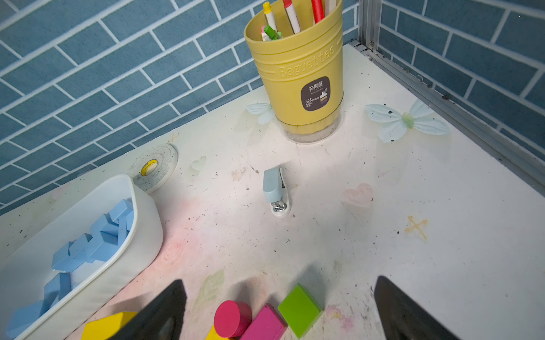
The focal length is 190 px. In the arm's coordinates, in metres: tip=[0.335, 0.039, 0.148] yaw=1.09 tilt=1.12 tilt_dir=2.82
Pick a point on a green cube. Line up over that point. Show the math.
Green cube: at (299, 309)
Where the gripper would land: (313, 305)
Offset right in the picture ≈ -0.013 m
Offset up in the picture ≈ -0.002 m
Picture right, in the arm's axes = (cos(yaw), sin(yaw)) = (cos(1.09), sin(1.09)) = (0.462, 0.887)
Picture up, in the arm's axes = (-sin(yaw), cos(yaw)) = (-0.887, 0.462)
Move = offset right * picture right + offset up * picture up = -0.013 * (0.462, 0.887) + (-0.002) * (-0.887, 0.462) = (-0.004, -0.012) m
Goal = tip + move = (0.335, 0.039) + (-0.004, -0.012) = (0.331, 0.027) m
Distance to move = sqrt((-0.004)^2 + (-0.012)^2) = 0.013 m
Lined up already (within 0.02 m)? 0.013 < 0.02, so yes
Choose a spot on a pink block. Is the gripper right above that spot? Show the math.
Pink block: at (267, 327)
Where the gripper would land: (313, 305)
Offset right in the picture ≈ -0.050 m
Offset up in the picture ≈ -0.016 m
Picture right, in the arm's axes = (cos(yaw), sin(yaw)) = (cos(1.09), sin(1.09)) = (0.462, 0.887)
Picture up, in the arm's axes = (-sin(yaw), cos(yaw)) = (-0.887, 0.462)
Move = offset right * picture right + offset up * picture up = -0.050 * (0.462, 0.887) + (-0.016) * (-0.887, 0.462) = (-0.009, -0.052) m
Goal = tip + move = (0.335, 0.039) + (-0.009, -0.052) = (0.326, -0.013) m
Distance to move = sqrt((-0.009)^2 + (-0.052)^2) = 0.053 m
Lined up (within 0.02 m)? 0.053 >= 0.02, so no
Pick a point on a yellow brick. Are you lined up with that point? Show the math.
Yellow brick: at (101, 328)
Where the gripper would land: (313, 305)
Offset right in the picture ≈ -0.266 m
Offset up in the picture ≈ -0.019 m
Picture right, in the arm's axes = (cos(yaw), sin(yaw)) = (cos(1.09), sin(1.09)) = (0.462, 0.887)
Picture up, in the arm's axes = (-sin(yaw), cos(yaw)) = (-0.887, 0.462)
Move = offset right * picture right + offset up * picture up = -0.266 * (0.462, 0.887) + (-0.019) * (-0.887, 0.462) = (-0.106, -0.245) m
Goal = tip + move = (0.335, 0.039) + (-0.106, -0.245) = (0.229, -0.206) m
Distance to move = sqrt((-0.106)^2 + (-0.245)^2) = 0.267 m
Lined up (within 0.02 m)? 0.267 >= 0.02, so no
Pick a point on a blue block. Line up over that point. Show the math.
Blue block: at (101, 247)
Where the gripper would land: (313, 305)
Offset right in the picture ≈ -0.335 m
Offset up in the picture ≈ 0.080 m
Picture right, in the arm's axes = (cos(yaw), sin(yaw)) = (cos(1.09), sin(1.09)) = (0.462, 0.887)
Picture up, in the arm's axes = (-sin(yaw), cos(yaw)) = (-0.887, 0.462)
Move = offset right * picture right + offset up * picture up = -0.335 * (0.462, 0.887) + 0.080 * (-0.887, 0.462) = (-0.226, -0.260) m
Goal = tip + move = (0.335, 0.039) + (-0.226, -0.260) = (0.109, -0.221) m
Distance to move = sqrt((-0.226)^2 + (-0.260)^2) = 0.344 m
Lined up already (within 0.02 m)? 0.344 >= 0.02, so no
